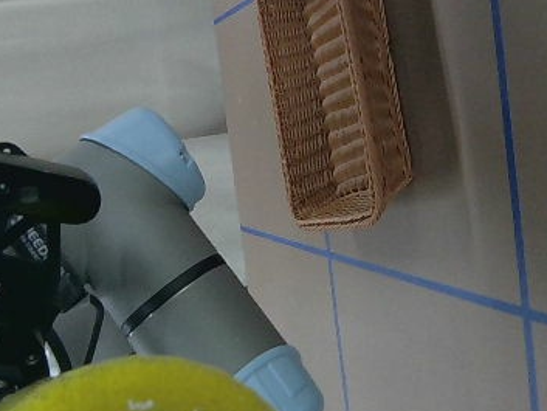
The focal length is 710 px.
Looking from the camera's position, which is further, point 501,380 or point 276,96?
point 276,96

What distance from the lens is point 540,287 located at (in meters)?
0.641

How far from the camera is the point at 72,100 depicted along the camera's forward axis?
6.136 feet

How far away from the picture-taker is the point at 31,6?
1.821m

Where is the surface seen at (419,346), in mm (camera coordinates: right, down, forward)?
(165, 161, 843)

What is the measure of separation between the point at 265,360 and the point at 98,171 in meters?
0.158

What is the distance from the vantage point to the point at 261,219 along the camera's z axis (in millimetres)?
1284

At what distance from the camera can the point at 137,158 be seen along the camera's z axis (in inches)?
17.94

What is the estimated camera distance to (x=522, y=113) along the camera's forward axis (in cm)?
62.2

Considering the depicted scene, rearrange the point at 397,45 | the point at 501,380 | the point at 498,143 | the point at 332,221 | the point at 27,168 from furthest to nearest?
the point at 332,221 → the point at 397,45 → the point at 501,380 → the point at 498,143 → the point at 27,168

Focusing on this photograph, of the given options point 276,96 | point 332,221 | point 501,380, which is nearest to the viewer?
point 501,380

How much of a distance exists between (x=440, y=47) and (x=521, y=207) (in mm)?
177

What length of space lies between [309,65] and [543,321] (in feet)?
1.517

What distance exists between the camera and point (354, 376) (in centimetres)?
102.1

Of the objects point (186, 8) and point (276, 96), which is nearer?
point (276, 96)

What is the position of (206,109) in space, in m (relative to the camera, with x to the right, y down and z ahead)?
(-0.188, -0.272, 2.001)

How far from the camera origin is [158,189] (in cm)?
45.6

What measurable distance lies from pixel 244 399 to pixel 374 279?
709 mm

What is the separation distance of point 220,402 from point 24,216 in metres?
0.158

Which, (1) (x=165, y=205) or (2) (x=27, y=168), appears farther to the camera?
(1) (x=165, y=205)

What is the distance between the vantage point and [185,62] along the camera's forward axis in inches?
77.52

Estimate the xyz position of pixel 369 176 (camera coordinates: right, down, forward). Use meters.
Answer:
(0.098, -0.031, 0.747)

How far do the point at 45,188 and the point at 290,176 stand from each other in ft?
2.139
